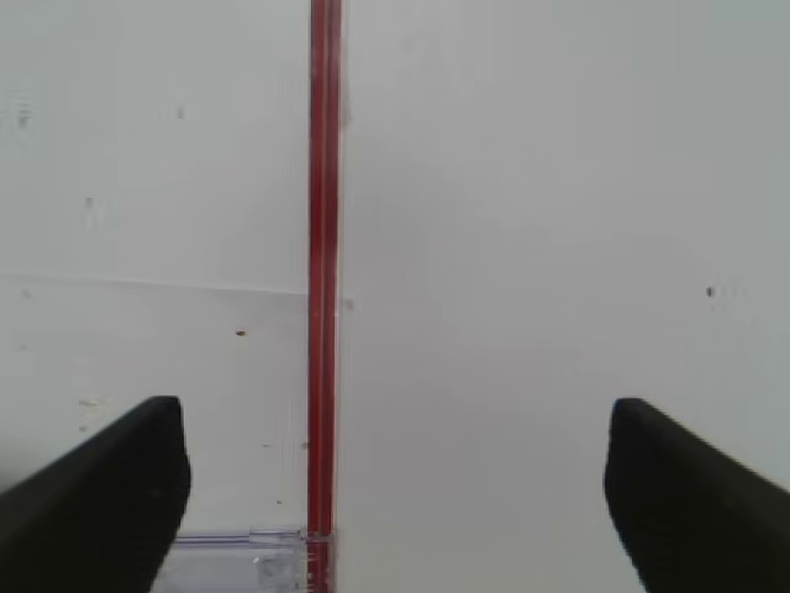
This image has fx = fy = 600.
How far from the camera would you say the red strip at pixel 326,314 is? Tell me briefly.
From the viewpoint of this photo, the red strip at pixel 326,314 is 23.5 centimetres away.

